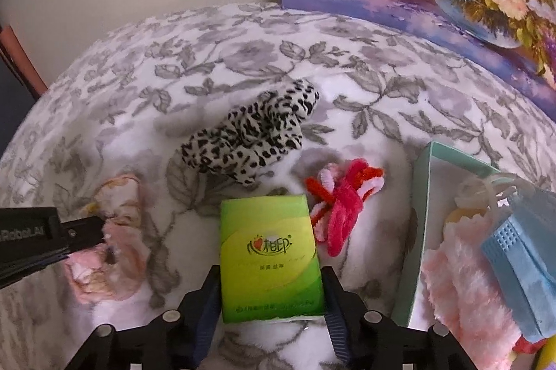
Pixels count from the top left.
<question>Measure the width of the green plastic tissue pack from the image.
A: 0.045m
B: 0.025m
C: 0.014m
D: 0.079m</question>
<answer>A</answer>
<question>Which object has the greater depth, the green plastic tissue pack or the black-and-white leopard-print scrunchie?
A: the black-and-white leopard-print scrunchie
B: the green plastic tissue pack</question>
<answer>A</answer>
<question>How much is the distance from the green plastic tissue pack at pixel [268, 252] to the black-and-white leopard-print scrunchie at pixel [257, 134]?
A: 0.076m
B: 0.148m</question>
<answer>A</answer>
